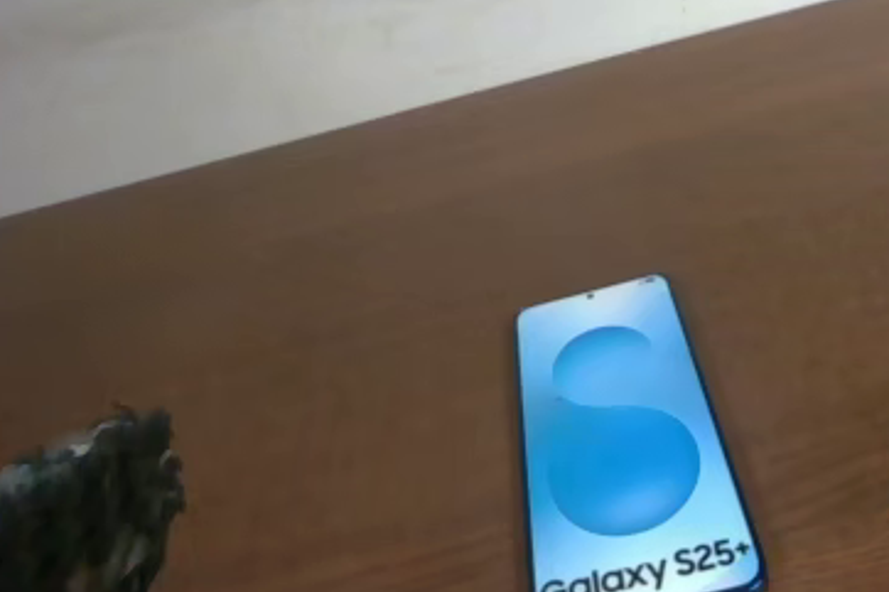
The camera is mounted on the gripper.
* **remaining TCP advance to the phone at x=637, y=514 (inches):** 4.9
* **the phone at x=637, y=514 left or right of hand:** right
